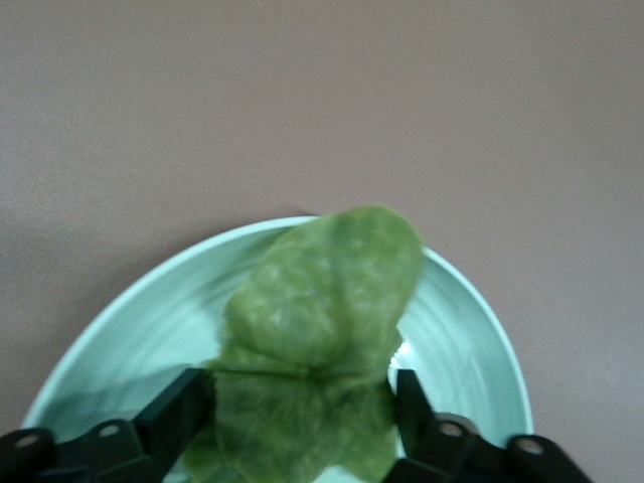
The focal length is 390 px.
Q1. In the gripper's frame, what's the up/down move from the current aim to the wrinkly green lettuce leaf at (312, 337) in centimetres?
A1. The wrinkly green lettuce leaf at (312, 337) is 3.3cm up.

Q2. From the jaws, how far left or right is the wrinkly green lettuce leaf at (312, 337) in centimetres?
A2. 0.6cm right, more or less.

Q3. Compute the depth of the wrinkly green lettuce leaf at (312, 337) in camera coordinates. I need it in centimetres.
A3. It's about 13.5cm away.

